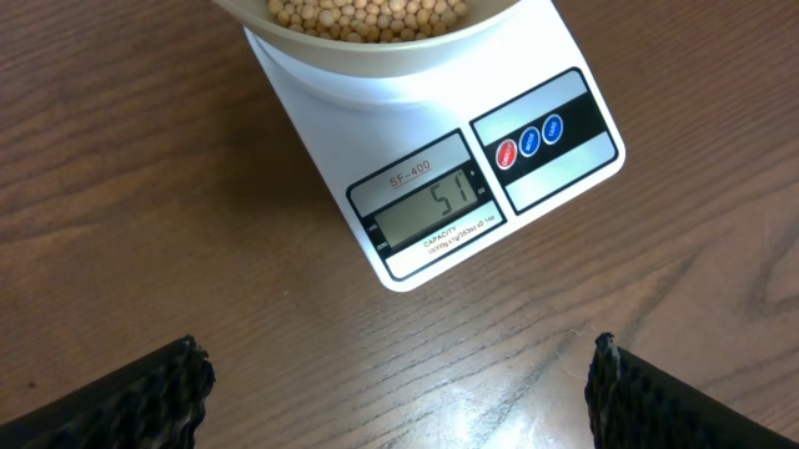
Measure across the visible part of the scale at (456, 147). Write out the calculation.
Actual size ~ 15.3 cm
Edges: (318, 166), (568, 30)
Apparent size = sqrt((568 - 318)**2 + (166 - 30)**2) = 285 px
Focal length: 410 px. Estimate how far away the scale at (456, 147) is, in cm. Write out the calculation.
Distance = focal length * actual size / apparent size = 410 * 15.3 / 285 = 22.0 cm
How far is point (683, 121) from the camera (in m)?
0.23
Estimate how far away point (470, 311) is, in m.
0.22
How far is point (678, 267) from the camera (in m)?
0.23
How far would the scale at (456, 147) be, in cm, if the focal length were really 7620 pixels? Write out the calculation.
Distance = focal length * actual size / apparent size = 7620 * 15.3 / 285 = 409.1 cm
